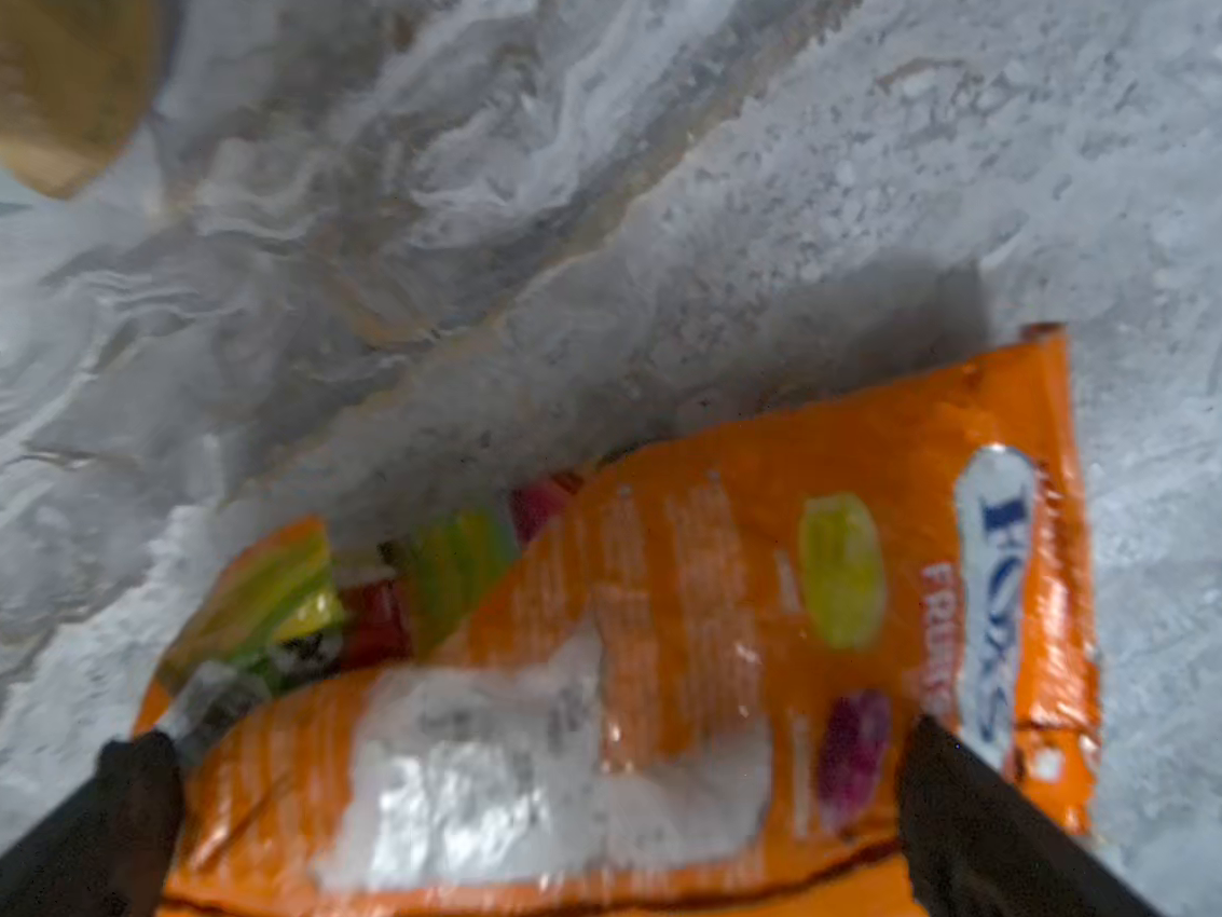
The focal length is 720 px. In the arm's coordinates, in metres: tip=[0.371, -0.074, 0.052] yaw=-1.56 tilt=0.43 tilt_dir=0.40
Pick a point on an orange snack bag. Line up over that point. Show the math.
Orange snack bag: pixel (529, 824)
Where the gripper would land: (539, 771)
Error right in the picture ≈ 0.000 m
Error up in the picture ≈ -0.002 m
Picture right, in the arm's axes = (cos(yaw), sin(yaw)) = (cos(-1.56), sin(-1.56)) = (0.011, -1.000)
Picture up, in the arm's axes = (-sin(yaw), cos(yaw)) = (1.000, 0.011)
Move = error right * picture right + error up * picture up = 0.000 * (0.011, -1.000) + (-0.002) * (1.000, 0.011) = (-0.002, 0.000) m
New position = tip + move = (0.371, -0.074) + (-0.002, 0.000) = (0.369, -0.074) m
Distance to move = sqrt((-0.002)^2 + 0.000^2) = 0.002 m
Lined up before moving (within 0.02 m)? 0.002 < 0.02, so yes
